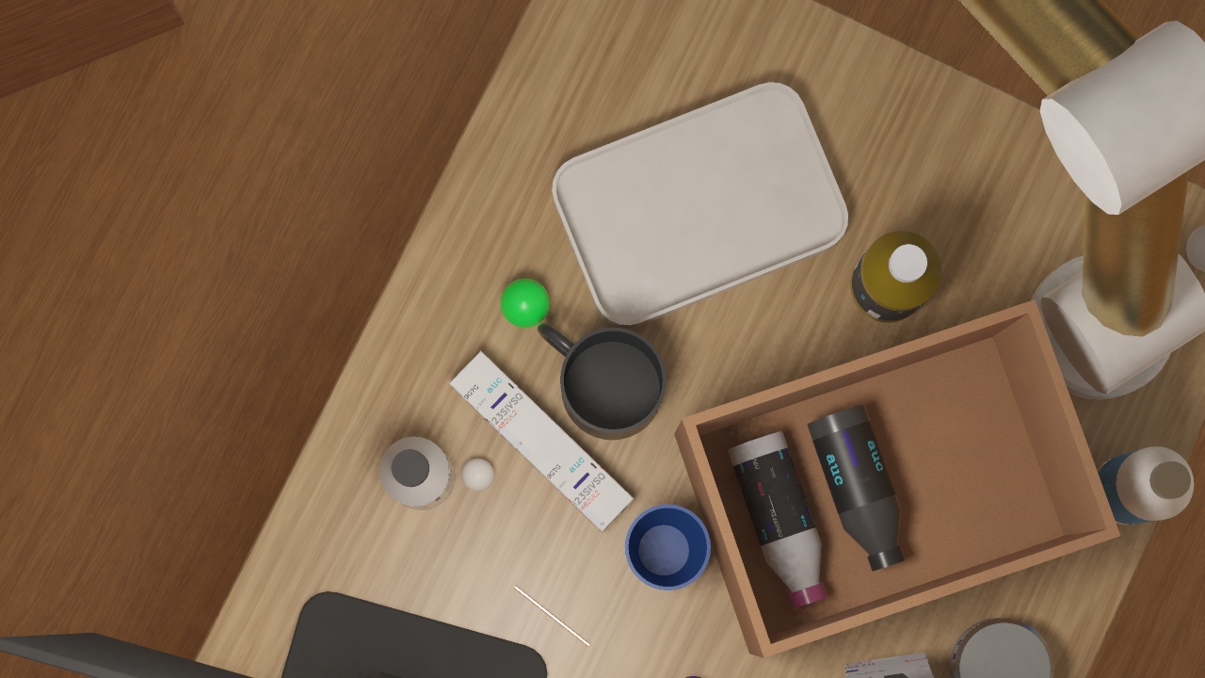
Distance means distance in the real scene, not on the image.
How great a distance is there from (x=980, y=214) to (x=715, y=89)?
10.15 inches

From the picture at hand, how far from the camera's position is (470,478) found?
198.7 cm

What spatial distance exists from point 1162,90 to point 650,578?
62.4cm

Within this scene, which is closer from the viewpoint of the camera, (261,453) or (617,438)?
(617,438)

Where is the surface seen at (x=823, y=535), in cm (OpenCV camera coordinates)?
(19.1, 17.0, 200.7)

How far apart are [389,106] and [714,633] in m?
0.963

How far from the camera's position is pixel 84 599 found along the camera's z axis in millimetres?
2659

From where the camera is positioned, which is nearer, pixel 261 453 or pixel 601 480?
pixel 601 480

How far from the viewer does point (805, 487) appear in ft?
6.600

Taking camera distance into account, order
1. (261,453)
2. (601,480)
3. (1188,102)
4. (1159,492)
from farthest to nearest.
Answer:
(261,453) > (601,480) > (1159,492) > (1188,102)

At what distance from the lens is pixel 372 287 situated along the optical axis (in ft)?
8.866

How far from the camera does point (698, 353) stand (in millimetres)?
2027

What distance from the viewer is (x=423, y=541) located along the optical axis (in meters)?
2.007

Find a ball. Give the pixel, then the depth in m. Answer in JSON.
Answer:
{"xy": [477, 475], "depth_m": 1.986}

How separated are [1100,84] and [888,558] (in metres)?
0.537

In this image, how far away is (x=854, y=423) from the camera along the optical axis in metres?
1.967

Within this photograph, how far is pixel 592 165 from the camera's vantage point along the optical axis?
6.703 ft

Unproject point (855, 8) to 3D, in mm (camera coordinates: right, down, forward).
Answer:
(299, -392, 2744)
